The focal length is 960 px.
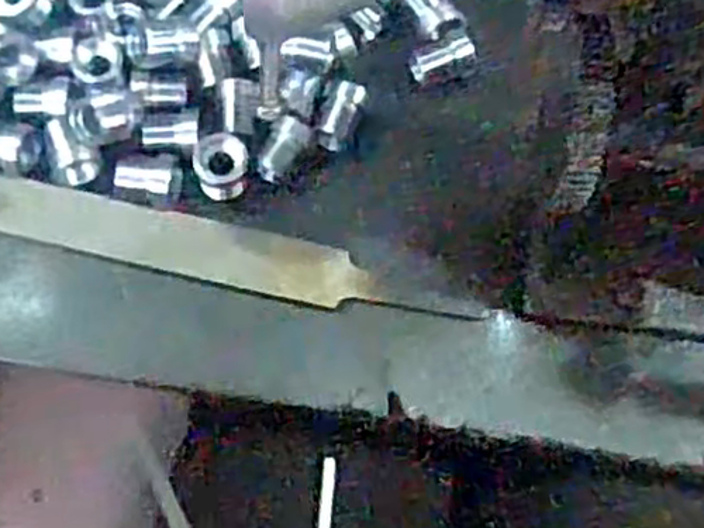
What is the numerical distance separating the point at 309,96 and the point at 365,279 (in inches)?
3.03

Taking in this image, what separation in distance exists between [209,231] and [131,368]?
0.060 metres

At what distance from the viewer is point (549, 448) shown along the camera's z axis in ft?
1.193

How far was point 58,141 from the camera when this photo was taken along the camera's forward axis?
0.365 m

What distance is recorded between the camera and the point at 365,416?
0.358m

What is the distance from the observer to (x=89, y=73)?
372 millimetres

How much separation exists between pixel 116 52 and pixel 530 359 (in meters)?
0.200

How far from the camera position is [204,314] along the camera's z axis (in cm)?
36.3

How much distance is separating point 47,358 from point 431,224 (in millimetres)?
157

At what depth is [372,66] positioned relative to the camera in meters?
0.388

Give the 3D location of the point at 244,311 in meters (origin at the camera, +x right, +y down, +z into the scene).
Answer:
(-0.041, 0.018, 0.362)

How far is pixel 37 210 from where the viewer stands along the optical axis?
366mm

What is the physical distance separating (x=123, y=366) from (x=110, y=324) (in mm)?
17

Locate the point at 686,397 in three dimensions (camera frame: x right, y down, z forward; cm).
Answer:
(12.3, 4.9, 36.8)

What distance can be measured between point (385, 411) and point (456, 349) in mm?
36

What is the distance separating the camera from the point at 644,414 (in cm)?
36.6

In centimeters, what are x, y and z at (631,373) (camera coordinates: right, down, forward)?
(10.3, 4.0, 36.7)

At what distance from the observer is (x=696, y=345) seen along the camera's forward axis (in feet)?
1.209
